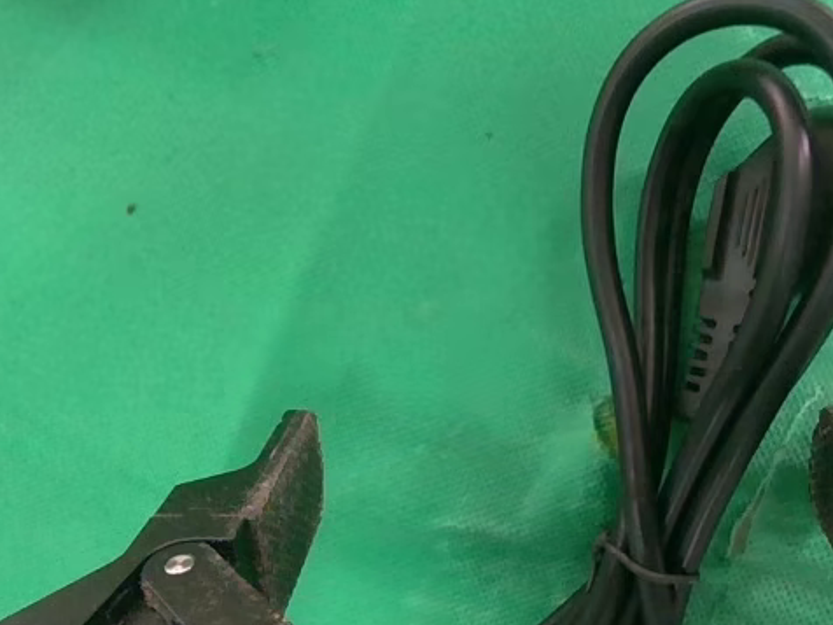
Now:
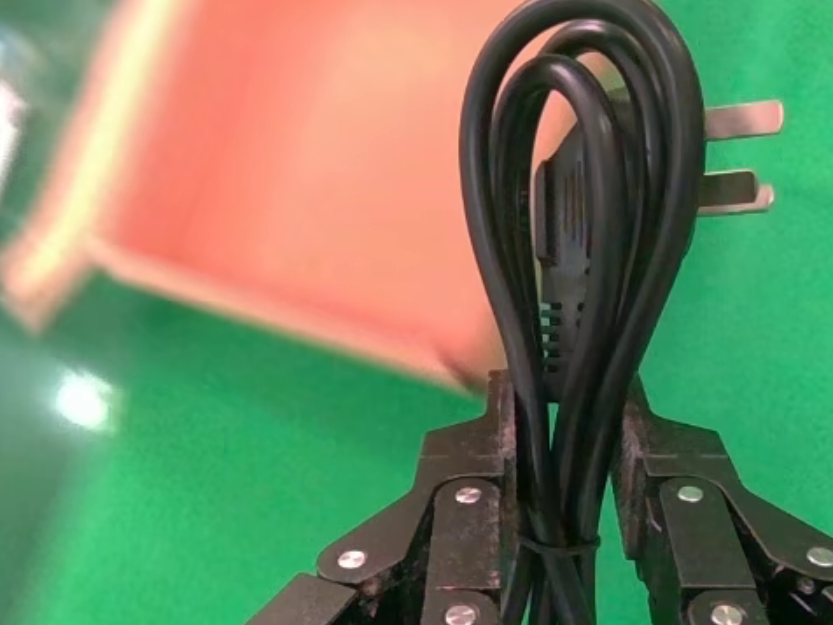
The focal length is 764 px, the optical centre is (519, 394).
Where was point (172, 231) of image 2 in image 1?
out of view
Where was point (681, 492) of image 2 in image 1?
on the gripper
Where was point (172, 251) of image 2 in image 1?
out of view
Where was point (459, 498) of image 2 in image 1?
on the gripper
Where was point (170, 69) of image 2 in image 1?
out of view
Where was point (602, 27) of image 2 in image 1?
moved
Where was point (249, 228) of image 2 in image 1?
out of view
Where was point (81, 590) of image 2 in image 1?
out of view
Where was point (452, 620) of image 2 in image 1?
on the gripper
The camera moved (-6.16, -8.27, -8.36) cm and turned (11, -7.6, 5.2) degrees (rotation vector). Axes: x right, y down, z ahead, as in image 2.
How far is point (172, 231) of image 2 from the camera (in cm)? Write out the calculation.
In image 1: out of view, so can't triangulate
Depth by eye: about 31.6 cm
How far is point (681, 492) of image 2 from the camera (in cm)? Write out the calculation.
In image 1: it moves with the camera, so can't triangulate
Depth by eye: about 12.0 cm
